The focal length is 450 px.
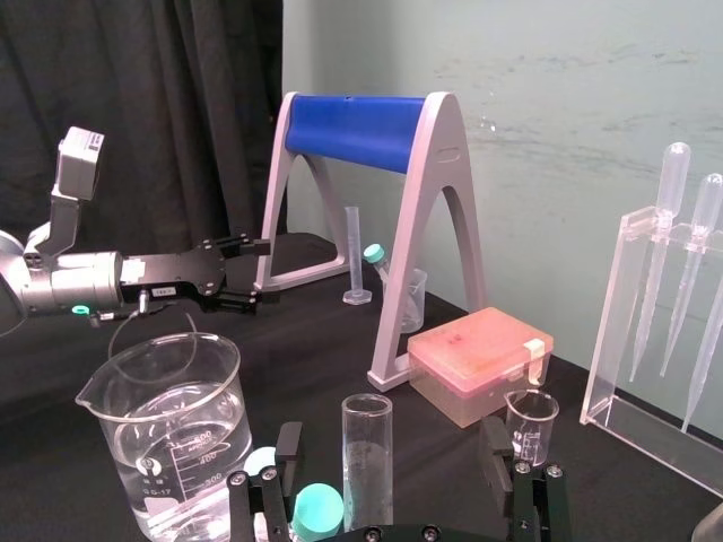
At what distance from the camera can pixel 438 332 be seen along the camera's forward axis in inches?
17.30

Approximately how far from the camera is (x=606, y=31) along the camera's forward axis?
595mm

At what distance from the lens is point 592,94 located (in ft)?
2.074

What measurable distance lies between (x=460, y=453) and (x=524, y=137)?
56.7cm

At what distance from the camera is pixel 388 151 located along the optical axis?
431 millimetres

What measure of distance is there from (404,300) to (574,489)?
0.671ft

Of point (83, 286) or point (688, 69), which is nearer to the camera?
point (83, 286)

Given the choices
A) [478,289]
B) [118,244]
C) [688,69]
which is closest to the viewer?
[478,289]

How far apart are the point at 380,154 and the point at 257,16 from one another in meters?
0.835

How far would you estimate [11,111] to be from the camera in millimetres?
993

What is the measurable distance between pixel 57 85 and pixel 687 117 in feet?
4.019

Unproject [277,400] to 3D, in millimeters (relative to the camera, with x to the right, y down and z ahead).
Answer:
(-88, 121, 441)

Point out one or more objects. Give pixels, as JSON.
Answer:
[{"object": "test tube", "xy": [367, 457]}]

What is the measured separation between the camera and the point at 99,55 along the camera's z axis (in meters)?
1.020

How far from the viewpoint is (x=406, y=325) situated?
0.538 m

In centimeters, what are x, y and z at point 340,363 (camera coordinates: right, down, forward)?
(-2.8, 9.4, 49.3)

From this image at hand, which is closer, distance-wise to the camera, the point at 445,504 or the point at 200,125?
the point at 445,504

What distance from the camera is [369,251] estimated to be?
1.660 feet
